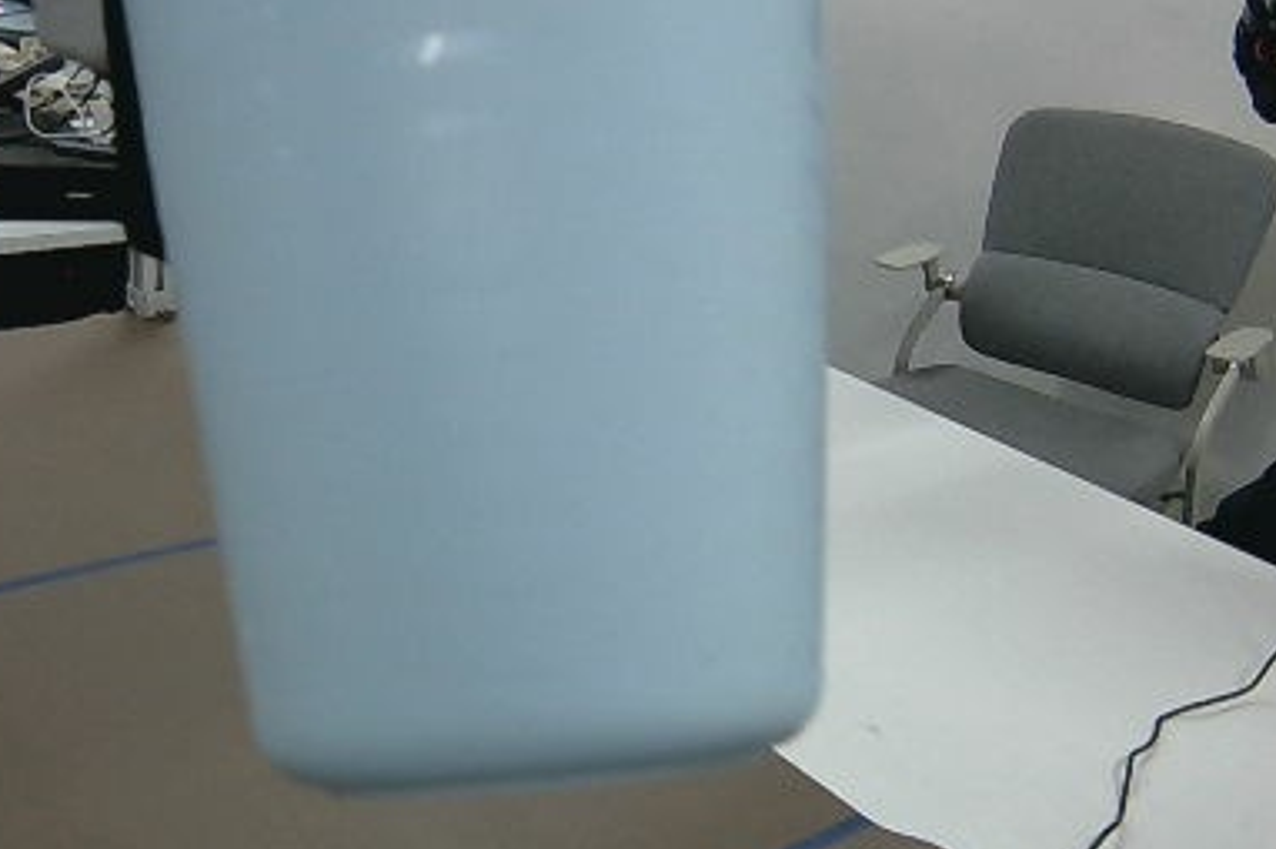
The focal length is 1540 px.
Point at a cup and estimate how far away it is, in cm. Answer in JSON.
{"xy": [475, 48], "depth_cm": 13.7}
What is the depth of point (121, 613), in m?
0.855
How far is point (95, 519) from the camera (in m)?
0.952
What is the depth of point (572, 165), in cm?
13.9
